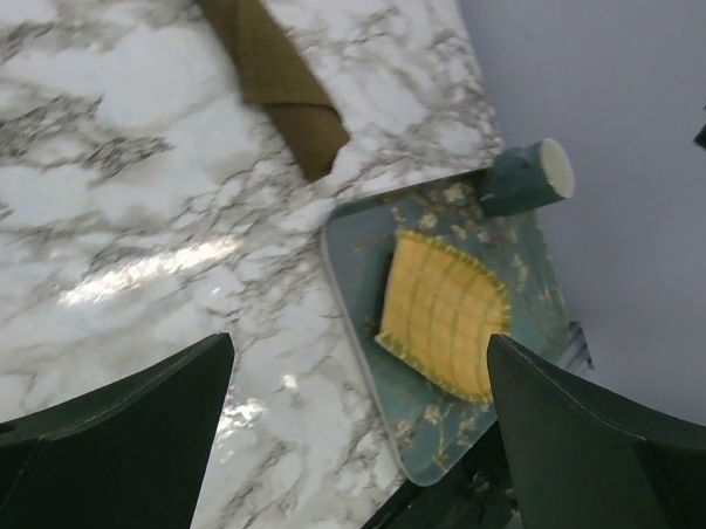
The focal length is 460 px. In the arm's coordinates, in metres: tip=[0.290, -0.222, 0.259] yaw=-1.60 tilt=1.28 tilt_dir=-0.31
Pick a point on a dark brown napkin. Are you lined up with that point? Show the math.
Dark brown napkin: at (276, 81)
Going straight down, the gripper lands at: (134, 386)
Error right in the image ≈ 0.063 m
Error up in the image ≈ 0.264 m
Image right, in the arm's axes = (cos(yaw), sin(yaw)) = (cos(-1.60), sin(-1.60)) = (-0.029, -1.000)
Image up, in the arm's axes = (-sin(yaw), cos(yaw)) = (1.000, -0.029)
Move = error right × image right + error up × image up = 0.063 × (-0.029, -1.000) + 0.264 × (1.000, -0.029) = (0.262, -0.071) m
New position = tip + move = (0.290, -0.222) + (0.262, -0.071) = (0.552, -0.293) m
Distance to move = √(0.262² + (-0.071)²) = 0.271 m
Lined up (within 0.02 m)? 0.271 ≥ 0.02, so no
